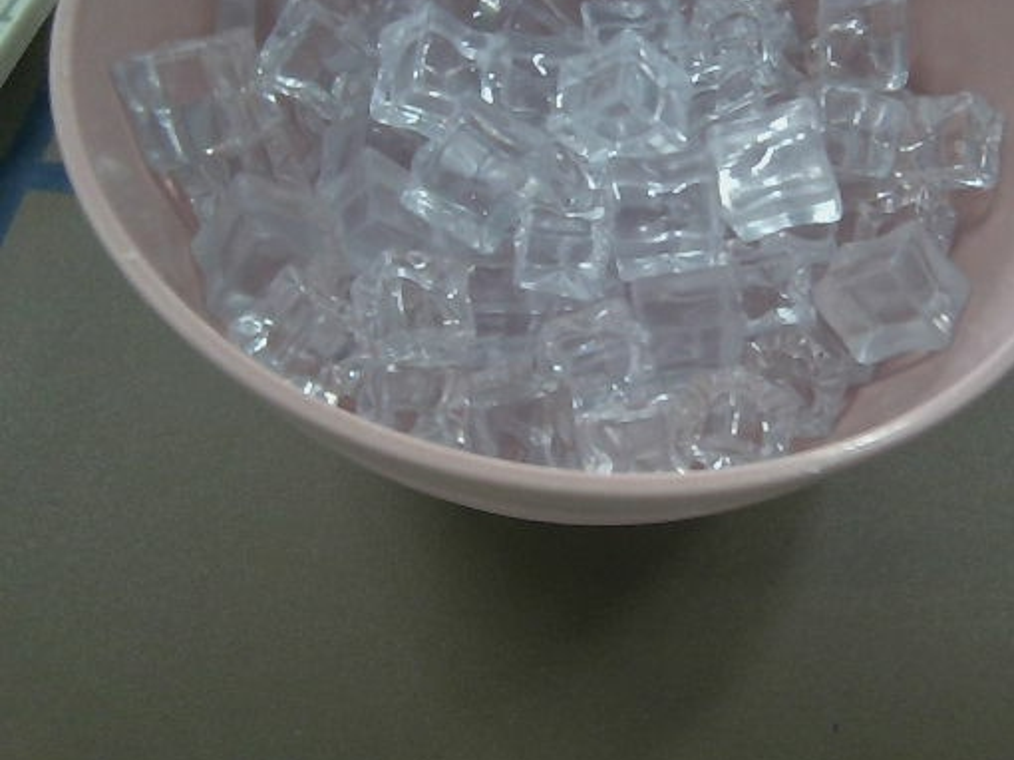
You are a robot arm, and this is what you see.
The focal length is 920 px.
[request] How wide is the ice near (x=889, y=295), so I know how far to open the claw? A rough figure will do.
[reply] 0.03 meters
